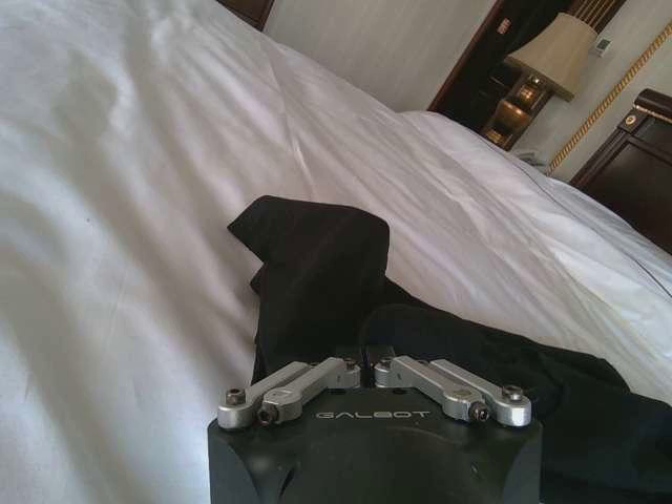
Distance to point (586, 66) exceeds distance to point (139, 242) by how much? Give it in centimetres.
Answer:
201.0 centimetres
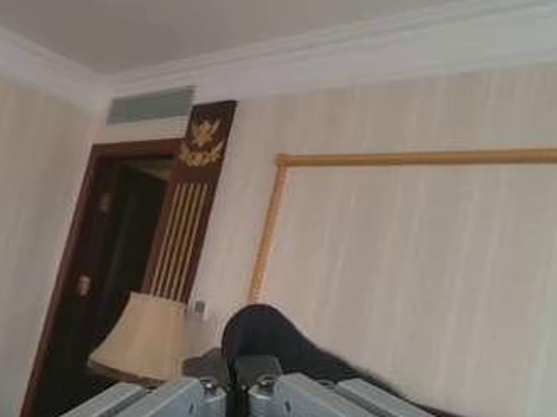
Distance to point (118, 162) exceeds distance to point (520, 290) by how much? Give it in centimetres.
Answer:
162.6 centimetres
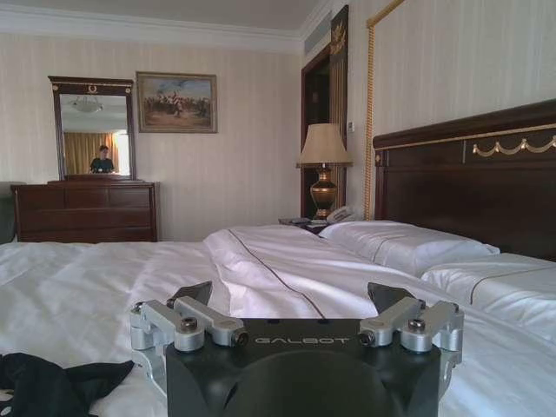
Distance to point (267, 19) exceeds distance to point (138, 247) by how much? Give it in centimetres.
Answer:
180.6 centimetres
